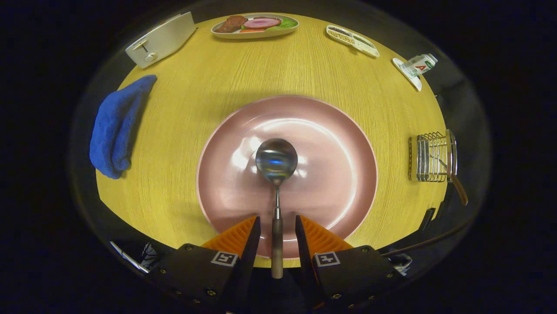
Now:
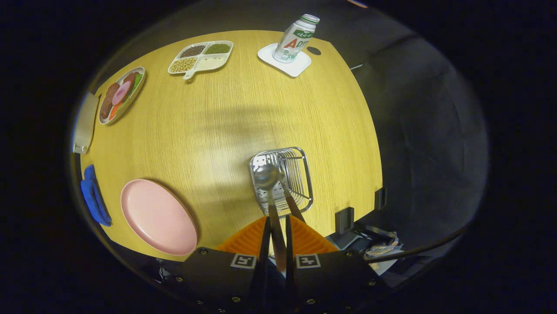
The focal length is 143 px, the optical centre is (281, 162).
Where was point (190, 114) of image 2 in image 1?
[367, 78]
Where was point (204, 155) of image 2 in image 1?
[385, 117]
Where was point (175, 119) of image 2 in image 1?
[352, 72]
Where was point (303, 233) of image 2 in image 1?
on the gripper
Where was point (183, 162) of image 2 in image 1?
[367, 114]
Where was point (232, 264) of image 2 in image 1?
on the gripper
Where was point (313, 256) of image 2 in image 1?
on the gripper
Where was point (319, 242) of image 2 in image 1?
on the gripper
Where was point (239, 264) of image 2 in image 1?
on the gripper
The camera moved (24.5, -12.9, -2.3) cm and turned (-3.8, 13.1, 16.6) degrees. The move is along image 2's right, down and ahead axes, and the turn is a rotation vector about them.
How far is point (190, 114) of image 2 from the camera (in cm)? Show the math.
Match in image 1: (367, 78)
Lens distortion: too large to triangulate
Depth: about 23.2 cm
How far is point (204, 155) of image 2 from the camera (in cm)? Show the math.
Match in image 1: (385, 117)
Lens distortion: too large to triangulate
Depth: about 23.9 cm
